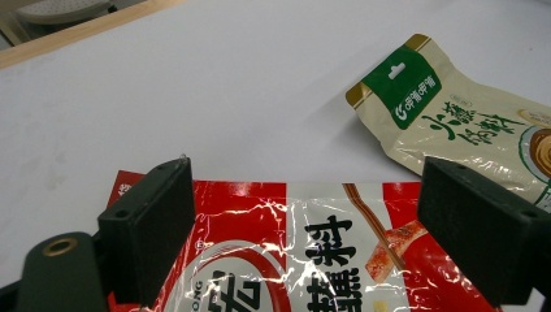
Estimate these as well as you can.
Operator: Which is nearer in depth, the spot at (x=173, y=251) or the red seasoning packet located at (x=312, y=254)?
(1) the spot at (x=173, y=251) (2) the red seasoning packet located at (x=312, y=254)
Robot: 1
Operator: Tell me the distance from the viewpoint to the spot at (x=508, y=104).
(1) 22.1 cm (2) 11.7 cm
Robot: 1
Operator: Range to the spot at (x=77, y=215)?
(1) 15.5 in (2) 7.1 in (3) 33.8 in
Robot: 2
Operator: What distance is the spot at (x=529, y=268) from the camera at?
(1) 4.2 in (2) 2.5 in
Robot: 2
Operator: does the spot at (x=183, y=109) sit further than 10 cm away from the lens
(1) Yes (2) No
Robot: 1
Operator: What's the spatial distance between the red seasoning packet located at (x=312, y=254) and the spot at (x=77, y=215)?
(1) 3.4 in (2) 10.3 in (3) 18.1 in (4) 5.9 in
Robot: 4
